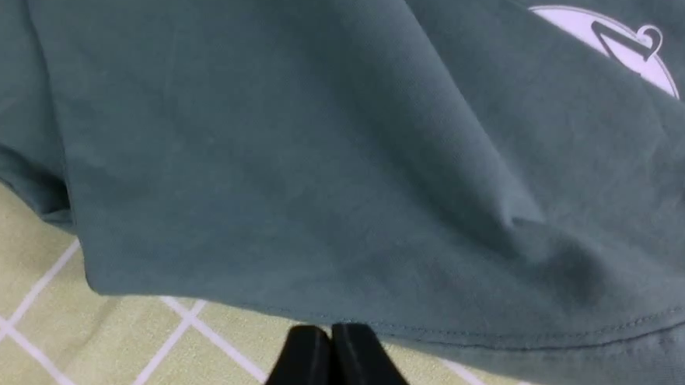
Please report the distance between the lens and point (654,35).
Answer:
~9.9 in.
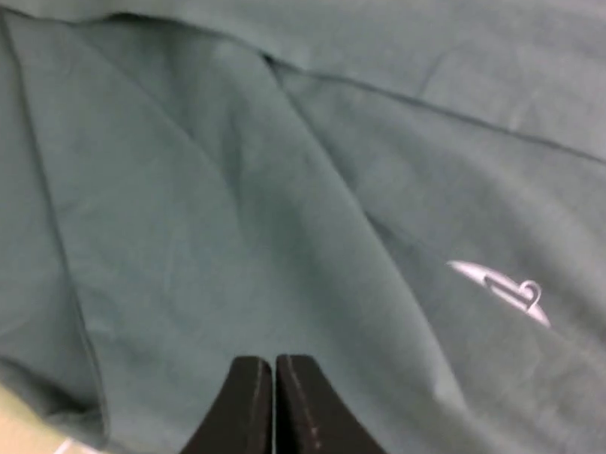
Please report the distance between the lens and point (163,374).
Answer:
~11.3 in.
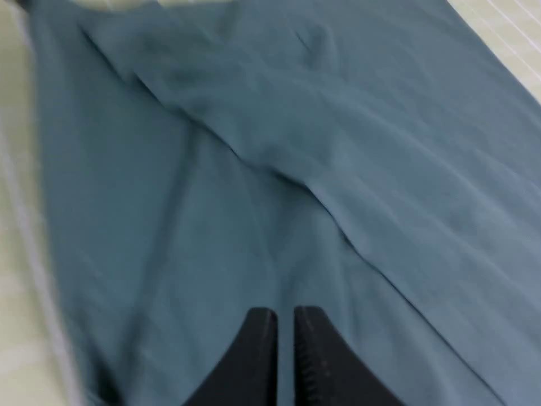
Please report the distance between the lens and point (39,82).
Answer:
~16.4 in.
